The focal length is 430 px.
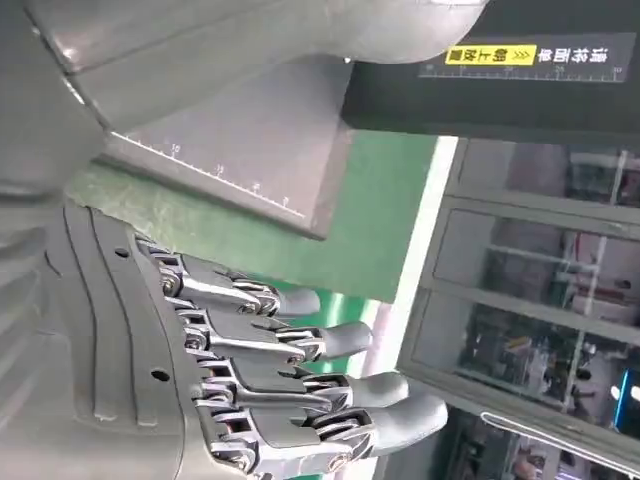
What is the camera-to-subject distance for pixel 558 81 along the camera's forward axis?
1.335 feet

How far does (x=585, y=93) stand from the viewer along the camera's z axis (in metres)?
0.391

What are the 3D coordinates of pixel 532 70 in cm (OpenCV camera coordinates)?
(21.6, -17.3, 42.3)

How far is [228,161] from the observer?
1.363ft

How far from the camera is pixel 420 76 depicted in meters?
0.490

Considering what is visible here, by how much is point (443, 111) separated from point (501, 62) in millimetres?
76

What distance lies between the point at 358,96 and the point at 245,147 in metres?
0.181

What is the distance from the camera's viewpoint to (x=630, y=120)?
14.44 inches

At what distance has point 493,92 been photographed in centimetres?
44.0

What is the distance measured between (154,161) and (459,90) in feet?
1.049

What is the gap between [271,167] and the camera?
462 mm

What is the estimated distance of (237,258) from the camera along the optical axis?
0.499m

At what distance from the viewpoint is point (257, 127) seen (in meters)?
0.435

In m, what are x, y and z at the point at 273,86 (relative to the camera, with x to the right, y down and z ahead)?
(-0.046, -0.155, 0.440)

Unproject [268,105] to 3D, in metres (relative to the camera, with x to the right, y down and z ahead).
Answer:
(-0.051, -0.136, 0.441)
